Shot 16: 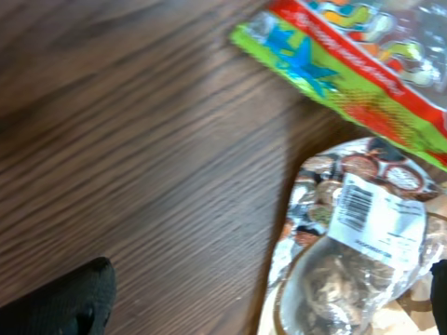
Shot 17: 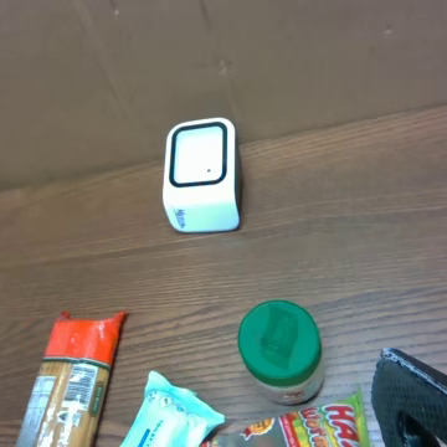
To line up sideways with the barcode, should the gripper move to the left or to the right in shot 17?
left

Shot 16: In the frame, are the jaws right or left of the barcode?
left

